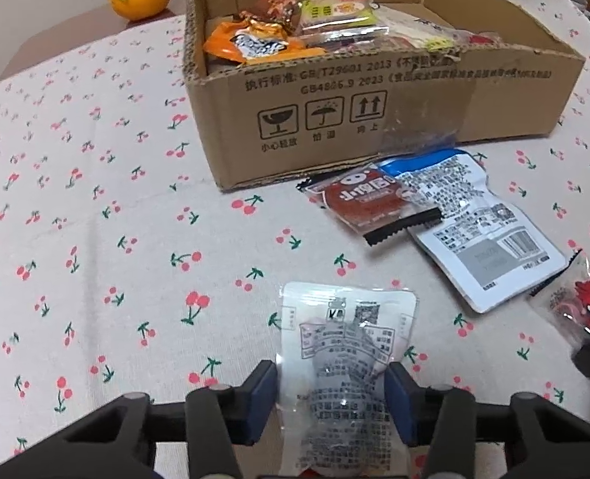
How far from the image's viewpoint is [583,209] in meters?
0.212

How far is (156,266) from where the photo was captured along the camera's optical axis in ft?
0.657

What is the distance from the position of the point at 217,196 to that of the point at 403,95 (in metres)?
0.119

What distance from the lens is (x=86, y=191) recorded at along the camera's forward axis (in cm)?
23.7

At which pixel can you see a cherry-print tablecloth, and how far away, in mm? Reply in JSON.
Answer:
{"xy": [75, 240], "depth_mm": 214}

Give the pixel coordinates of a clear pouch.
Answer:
(344, 361)

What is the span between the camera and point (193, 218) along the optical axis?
217 millimetres

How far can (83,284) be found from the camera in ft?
0.644

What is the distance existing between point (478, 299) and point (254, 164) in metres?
0.135

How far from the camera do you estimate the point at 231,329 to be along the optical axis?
17.8 centimetres

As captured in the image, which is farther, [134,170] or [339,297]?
[134,170]

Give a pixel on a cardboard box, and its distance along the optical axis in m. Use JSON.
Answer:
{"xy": [389, 99], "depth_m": 0.196}

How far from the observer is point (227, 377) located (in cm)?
16.5

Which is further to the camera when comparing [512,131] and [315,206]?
[512,131]

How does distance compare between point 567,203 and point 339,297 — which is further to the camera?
point 567,203

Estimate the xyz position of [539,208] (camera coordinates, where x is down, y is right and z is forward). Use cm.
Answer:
(-2.3, 15.4, 21.3)

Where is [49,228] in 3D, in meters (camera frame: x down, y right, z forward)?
(-0.011, -0.162, 0.221)

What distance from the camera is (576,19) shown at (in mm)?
354

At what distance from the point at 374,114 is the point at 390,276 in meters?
0.088

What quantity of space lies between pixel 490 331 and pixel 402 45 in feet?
0.672
